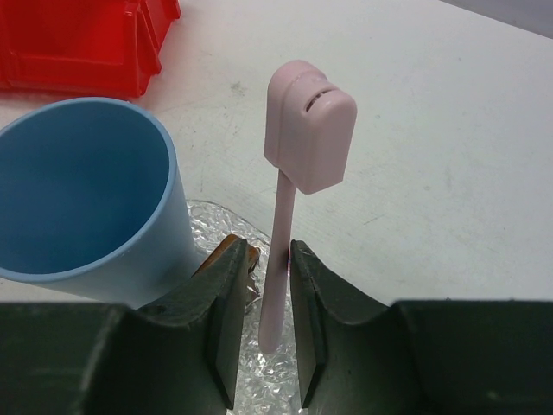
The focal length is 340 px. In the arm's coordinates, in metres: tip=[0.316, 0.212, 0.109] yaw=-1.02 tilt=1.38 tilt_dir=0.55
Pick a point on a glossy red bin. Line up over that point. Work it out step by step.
Glossy red bin: at (75, 47)
Where the gripper would land: (268, 258)
Gap right in the picture ~ -0.212 m
Gap up in the picture ~ 0.270 m
Picture right, in the arm's axes = (cos(yaw), sin(yaw)) = (cos(-1.02), sin(-1.02)) = (0.523, -0.852)
Picture up, in the arm's axes = (-sin(yaw), cos(yaw)) = (0.852, 0.523)
Move = gap right * picture right + gap up * picture up = -0.212 * (0.523, -0.852) + 0.270 * (0.852, 0.523) = (0.119, 0.322) m
Goal = tip + move = (0.316, 0.212) + (0.119, 0.322) = (0.435, 0.534) m
Length of the move = sqrt(0.119**2 + 0.322**2) = 0.343 m
Lined up already (within 0.02 m)? 0.343 >= 0.02, so no
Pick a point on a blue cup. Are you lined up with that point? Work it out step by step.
Blue cup: at (95, 222)
Where the gripper would land: (268, 258)
Gap right in the picture ~ -0.109 m
Gap up in the picture ~ 0.038 m
Picture right, in the arm's axes = (cos(yaw), sin(yaw)) = (cos(-1.02), sin(-1.02)) = (0.523, -0.852)
Picture up, in the arm's axes = (-sin(yaw), cos(yaw)) = (0.852, 0.523)
Move = gap right * picture right + gap up * picture up = -0.109 * (0.523, -0.852) + 0.038 * (0.852, 0.523) = (-0.025, 0.113) m
Goal = tip + move = (0.316, 0.212) + (-0.025, 0.113) = (0.291, 0.325) m
Length of the move = sqrt((-0.025)**2 + 0.113**2) = 0.116 m
Lined up (within 0.02 m)? 0.116 >= 0.02, so no
